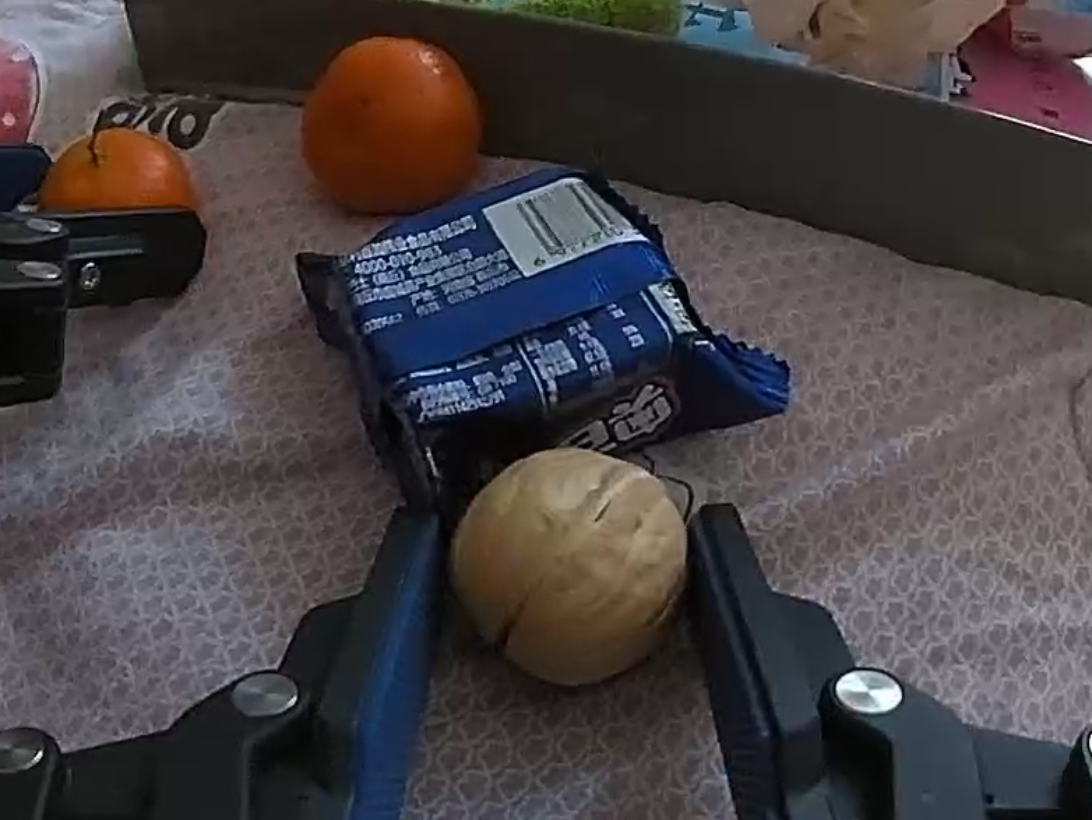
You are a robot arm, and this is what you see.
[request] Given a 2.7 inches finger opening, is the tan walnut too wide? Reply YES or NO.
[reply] NO
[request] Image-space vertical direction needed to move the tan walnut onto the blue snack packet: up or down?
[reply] up
